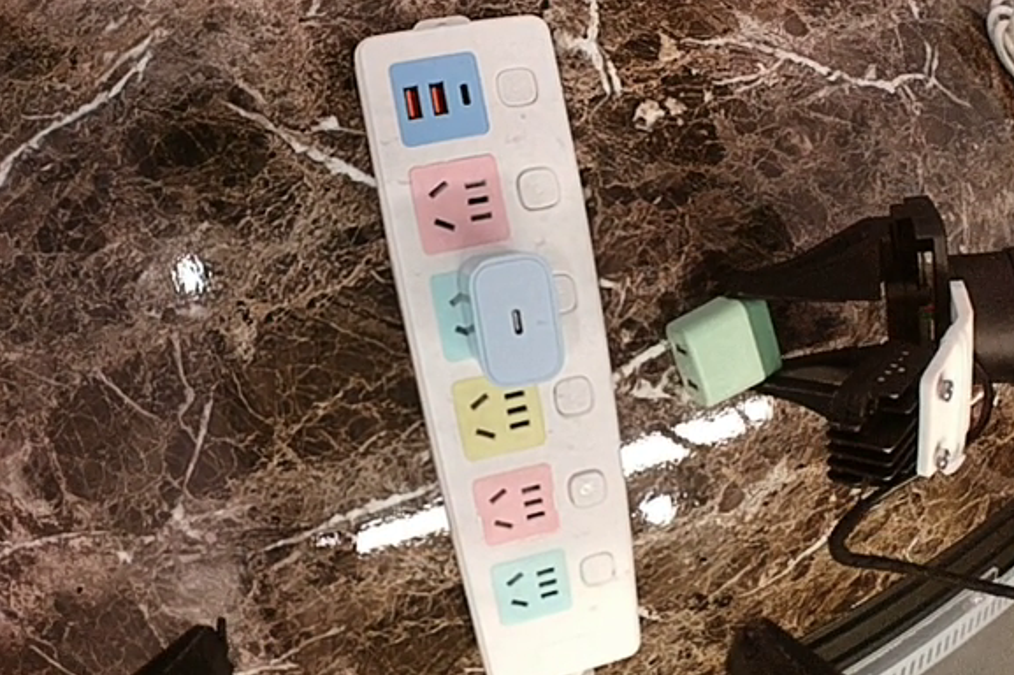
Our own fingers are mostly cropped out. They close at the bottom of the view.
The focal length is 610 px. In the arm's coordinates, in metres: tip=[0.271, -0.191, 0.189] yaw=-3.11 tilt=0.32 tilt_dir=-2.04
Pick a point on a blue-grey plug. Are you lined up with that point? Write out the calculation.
Blue-grey plug: at (510, 287)
Spot straight below the gripper: (425, 432)
Error right in the image ≈ 0.026 m
Error up in the image ≈ 0.058 m
Image right, in the arm's axes = (cos(yaw), sin(yaw)) = (cos(-3.11), sin(-3.11)) = (-1.000, -0.032)
Image up, in the arm's axes = (-sin(yaw), cos(yaw)) = (0.032, -1.000)
Move = error right × image right + error up × image up = 0.026 × (-1.000, -0.032) + 0.058 × (0.032, -1.000) = (-0.024, -0.059) m
Goal = tip + move = (0.271, -0.191) + (-0.024, -0.059) = (0.247, -0.250) m
Distance to move = √((-0.024)² + (-0.059)²) = 0.064 m
Lined up (within 0.02 m)? 0.064 ≥ 0.02, so no
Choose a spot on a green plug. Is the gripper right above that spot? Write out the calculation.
Green plug: at (724, 343)
Spot straight below the gripper: (425, 432)
Error right in the image ≈ 0.133 m
Error up in the image ≈ 0.030 m
Image right, in the arm's axes = (cos(yaw), sin(yaw)) = (cos(-3.11), sin(-3.11)) = (-1.000, -0.032)
Image up, in the arm's axes = (-sin(yaw), cos(yaw)) = (0.032, -1.000)
Move = error right × image right + error up × image up = 0.133 × (-1.000, -0.032) + 0.030 × (0.032, -1.000) = (-0.132, -0.034) m
Goal = tip + move = (0.271, -0.191) + (-0.132, -0.034) = (0.139, -0.225) m
Distance to move = √((-0.132)² + (-0.034)²) = 0.136 m
Lined up (within 0.02 m)? 0.136 ≥ 0.02, so no
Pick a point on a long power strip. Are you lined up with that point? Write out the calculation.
Long power strip: at (471, 141)
Spot straight below the gripper: (425, 432)
Error right in the image ≈ 0.021 m
Error up in the image ≈ 0.112 m
Image right, in the arm's axes = (cos(yaw), sin(yaw)) = (cos(-3.11), sin(-3.11)) = (-1.000, -0.032)
Image up, in the arm's axes = (-sin(yaw), cos(yaw)) = (0.032, -1.000)
Move = error right × image right + error up × image up = 0.021 × (-1.000, -0.032) + 0.112 × (0.032, -1.000) = (-0.017, -0.113) m
Goal = tip + move = (0.271, -0.191) + (-0.017, -0.113) = (0.254, -0.304) m
Distance to move = √((-0.017)² + (-0.113)²) = 0.114 m
Lined up (within 0.02 m)? 0.114 ≥ 0.02, so no
